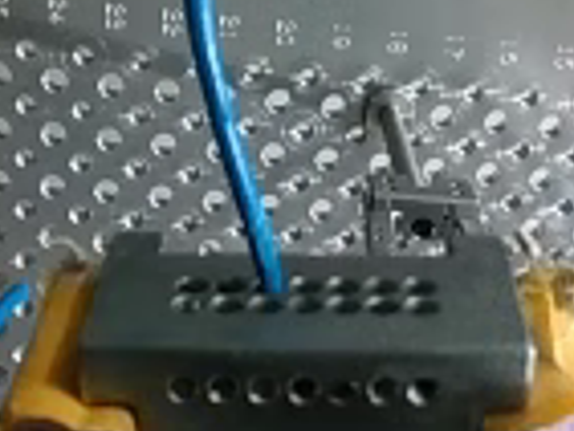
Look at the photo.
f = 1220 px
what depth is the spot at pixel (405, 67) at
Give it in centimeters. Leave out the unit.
43.7
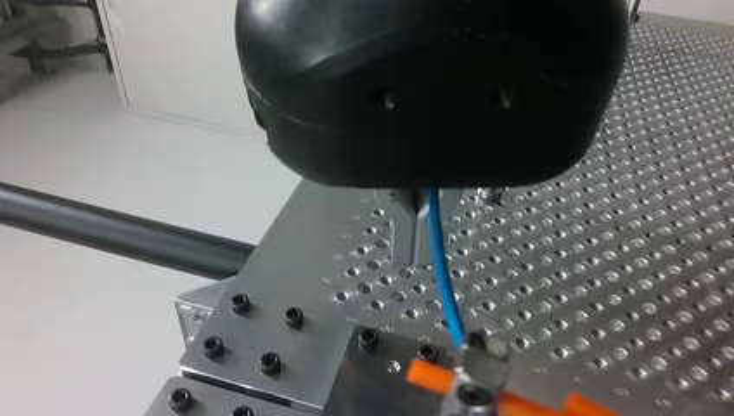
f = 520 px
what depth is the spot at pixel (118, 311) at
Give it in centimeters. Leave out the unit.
117.4
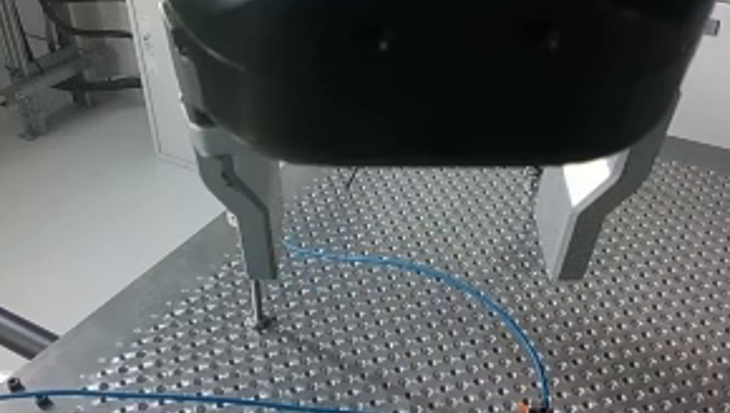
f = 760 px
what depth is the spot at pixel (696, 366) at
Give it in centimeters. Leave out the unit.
62.1
